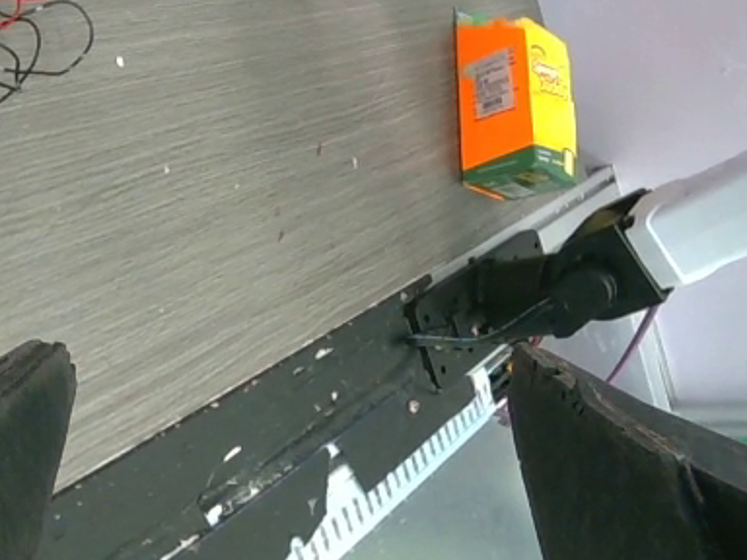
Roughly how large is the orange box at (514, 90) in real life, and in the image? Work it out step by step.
Actual size ≈ 14.2 cm
Edge pixels: (511, 21), (520, 198)
Size in the image = sqrt((520 - 511)^2 + (198 - 21)^2) = 177 px
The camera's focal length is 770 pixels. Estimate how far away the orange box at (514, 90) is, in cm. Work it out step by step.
Depth = focal length * actual size / size in the image = 770 * 14.2 / 177 = 61.8 cm
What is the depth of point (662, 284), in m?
0.490
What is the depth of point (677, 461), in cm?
8.8
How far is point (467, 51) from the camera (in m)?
0.632
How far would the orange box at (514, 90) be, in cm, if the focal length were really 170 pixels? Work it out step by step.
Depth = focal length * actual size / size in the image = 170 * 14.2 / 177 = 13.6 cm
